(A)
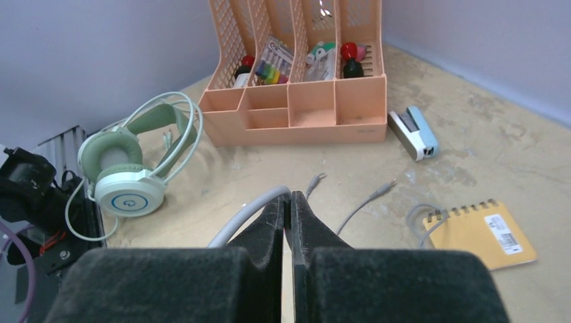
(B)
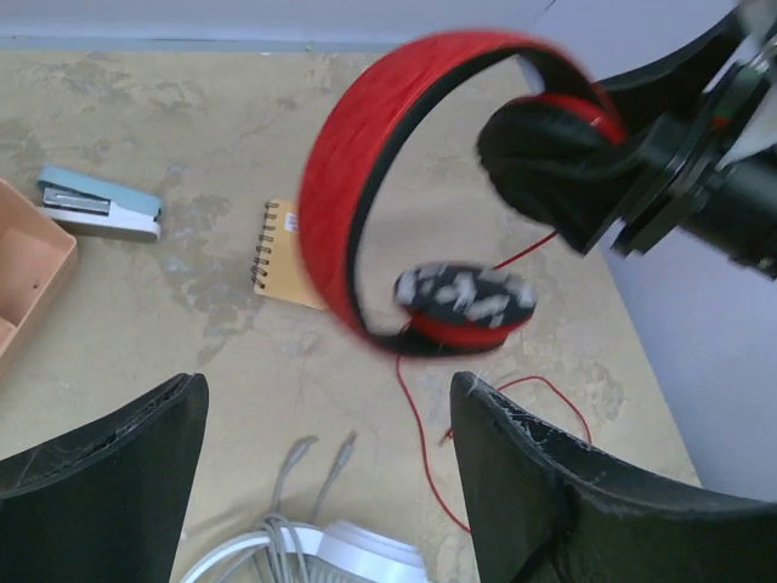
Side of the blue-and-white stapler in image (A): right.
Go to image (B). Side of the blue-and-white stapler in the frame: left.
